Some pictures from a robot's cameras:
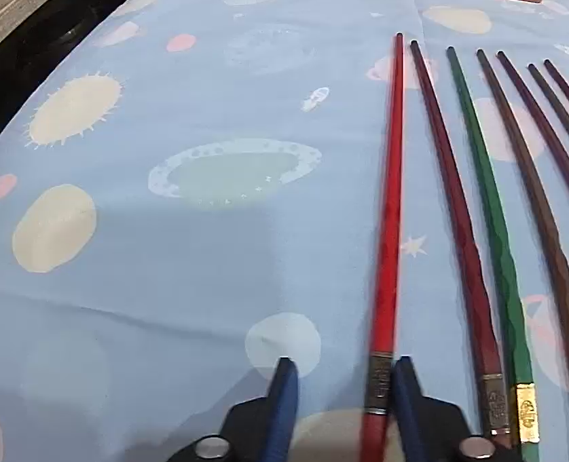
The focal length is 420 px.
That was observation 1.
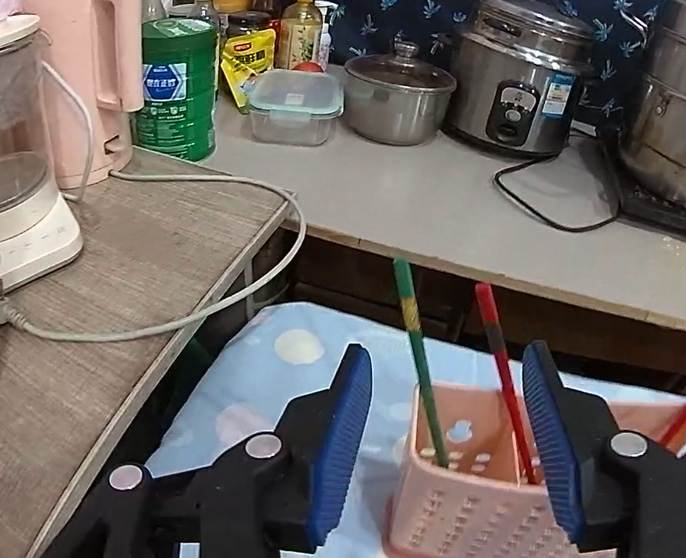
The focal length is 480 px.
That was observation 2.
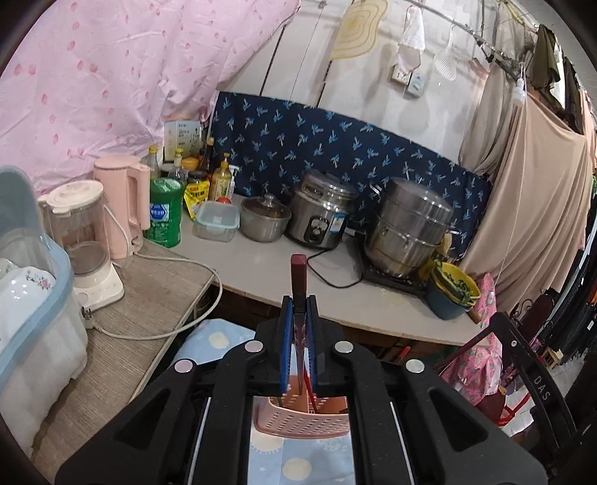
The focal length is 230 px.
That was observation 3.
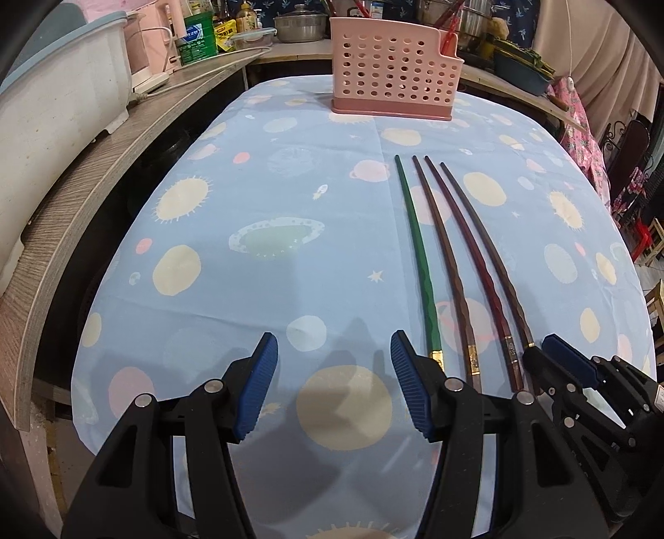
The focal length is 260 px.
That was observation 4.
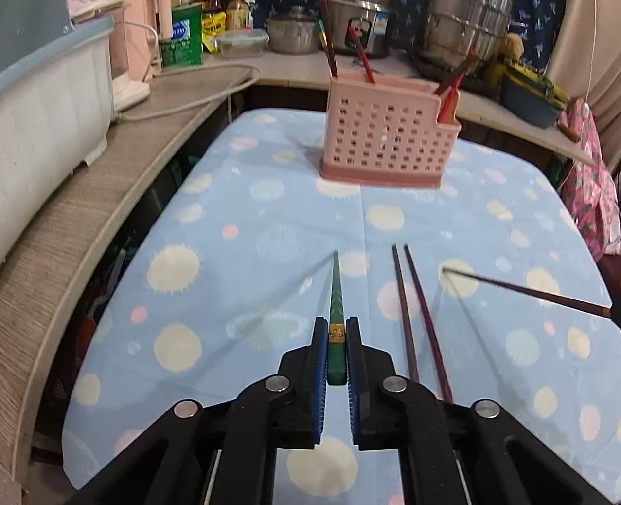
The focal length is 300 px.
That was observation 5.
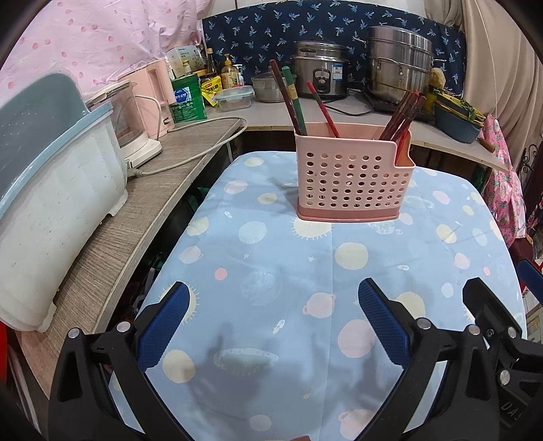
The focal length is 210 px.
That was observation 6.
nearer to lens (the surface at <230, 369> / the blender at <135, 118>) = surface at <230, 369>
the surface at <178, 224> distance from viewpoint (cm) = 53.5
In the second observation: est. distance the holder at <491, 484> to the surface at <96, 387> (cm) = 28.6
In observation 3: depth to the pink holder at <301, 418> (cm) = 25.9
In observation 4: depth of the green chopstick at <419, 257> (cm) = 18.0
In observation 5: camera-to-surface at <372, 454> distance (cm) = 19.7
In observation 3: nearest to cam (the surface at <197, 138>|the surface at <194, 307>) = surface at <194, 307>
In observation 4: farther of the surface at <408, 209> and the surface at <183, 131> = surface at <183, 131>
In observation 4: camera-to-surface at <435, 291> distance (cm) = 16.7
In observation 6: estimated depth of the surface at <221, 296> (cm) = 26.2
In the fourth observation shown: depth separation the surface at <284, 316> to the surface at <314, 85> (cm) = 23.1
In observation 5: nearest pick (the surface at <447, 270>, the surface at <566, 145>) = surface at <447, 270>
